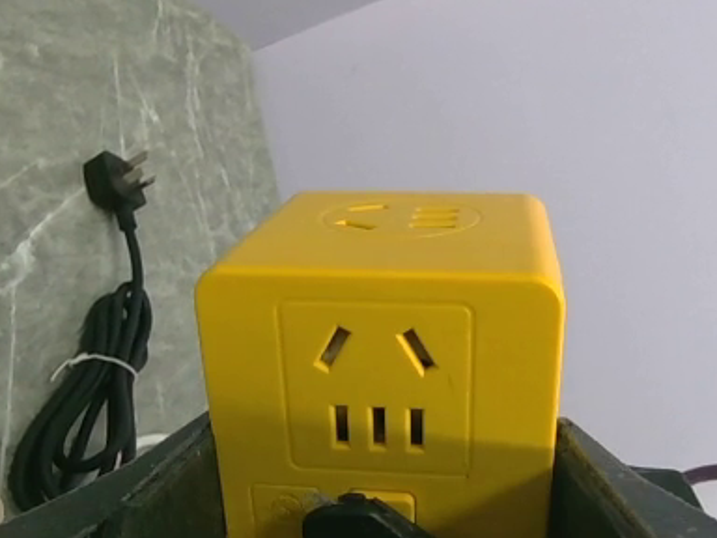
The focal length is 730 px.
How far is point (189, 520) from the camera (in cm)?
11.1
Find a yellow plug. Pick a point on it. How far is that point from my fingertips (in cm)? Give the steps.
Where the fingertips would meet: pixel (394, 428), depth ≈ 14.9 cm
Yellow plug: pixel (381, 327), depth ≈ 11.3 cm
Forward = object depth - fingertip depth = 11.3 - 14.9 = -3.6 cm
Right of the fingertips ≈ 0.0 cm
Down from the fingertips ≈ -2.0 cm
Distance = √(forward² + right² + down²) = √((-3.6)² + 0.0² + (-2.0)²) = 4.1 cm
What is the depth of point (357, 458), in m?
0.123
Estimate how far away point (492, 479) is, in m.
0.123
